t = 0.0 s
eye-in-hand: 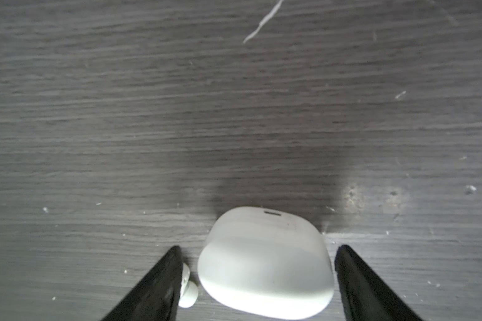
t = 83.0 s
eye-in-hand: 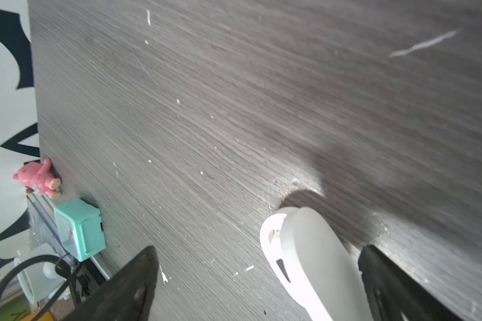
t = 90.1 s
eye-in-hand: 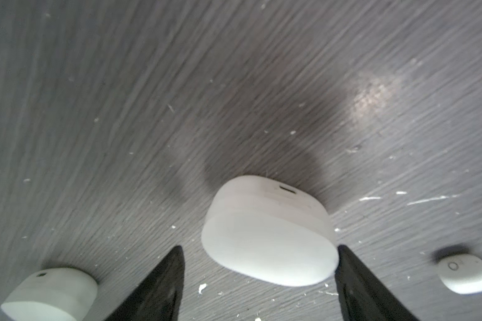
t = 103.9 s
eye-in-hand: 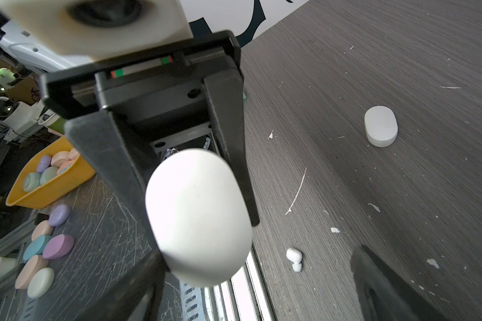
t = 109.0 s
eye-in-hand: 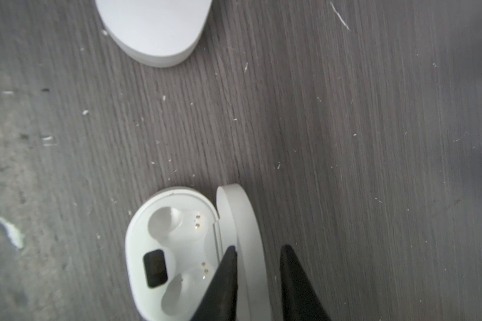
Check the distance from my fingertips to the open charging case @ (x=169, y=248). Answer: 40 mm
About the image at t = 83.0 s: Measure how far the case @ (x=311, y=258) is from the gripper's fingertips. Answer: 24 mm
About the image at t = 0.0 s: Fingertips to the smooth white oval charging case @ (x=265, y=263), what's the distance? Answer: 10 mm
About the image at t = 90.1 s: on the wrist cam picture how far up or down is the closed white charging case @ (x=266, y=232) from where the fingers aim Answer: Up by 21 mm
